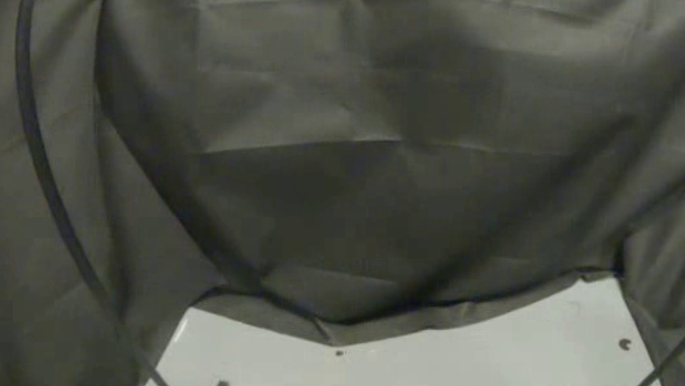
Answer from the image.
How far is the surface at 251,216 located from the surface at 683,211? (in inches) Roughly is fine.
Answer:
Just about 48 inches.
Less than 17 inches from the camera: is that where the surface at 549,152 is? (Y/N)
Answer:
N
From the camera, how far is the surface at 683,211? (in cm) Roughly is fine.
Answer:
Its depth is about 92 centimeters.
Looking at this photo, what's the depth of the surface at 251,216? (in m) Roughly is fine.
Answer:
I'd estimate 1.04 meters.
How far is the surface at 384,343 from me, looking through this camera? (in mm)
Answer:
About 1095 millimeters from the camera.
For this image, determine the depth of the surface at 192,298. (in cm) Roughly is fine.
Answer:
Close to 117 centimeters.
